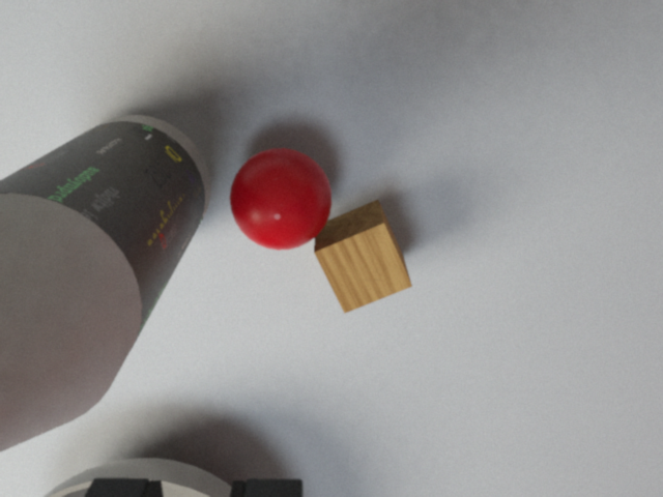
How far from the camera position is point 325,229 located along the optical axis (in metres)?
0.274

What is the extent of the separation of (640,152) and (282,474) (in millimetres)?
247

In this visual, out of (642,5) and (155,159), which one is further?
(642,5)

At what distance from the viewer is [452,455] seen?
1.108 feet

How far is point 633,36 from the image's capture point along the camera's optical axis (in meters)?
0.254

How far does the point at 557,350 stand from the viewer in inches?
12.29

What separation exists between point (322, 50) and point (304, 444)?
0.676 feet

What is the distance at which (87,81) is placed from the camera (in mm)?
259

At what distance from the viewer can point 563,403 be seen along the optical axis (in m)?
0.325

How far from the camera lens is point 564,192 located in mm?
280

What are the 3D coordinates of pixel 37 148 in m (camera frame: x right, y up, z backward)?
(-0.130, 0.044, -0.270)

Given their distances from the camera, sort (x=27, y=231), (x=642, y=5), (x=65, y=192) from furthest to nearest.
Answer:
(x=642, y=5) > (x=65, y=192) > (x=27, y=231)

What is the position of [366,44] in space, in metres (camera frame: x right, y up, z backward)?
(0.014, 0.085, -0.254)

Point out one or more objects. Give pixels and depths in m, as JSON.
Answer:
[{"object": "bottle", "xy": [88, 263], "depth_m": 0.150}, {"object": "ball", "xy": [281, 199], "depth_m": 0.236}, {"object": "block", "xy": [362, 257], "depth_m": 0.257}]

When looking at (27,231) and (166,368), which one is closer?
(27,231)

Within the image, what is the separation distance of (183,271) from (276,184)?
0.084 meters

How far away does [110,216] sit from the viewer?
0.172 m

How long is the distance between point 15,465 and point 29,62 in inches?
8.65
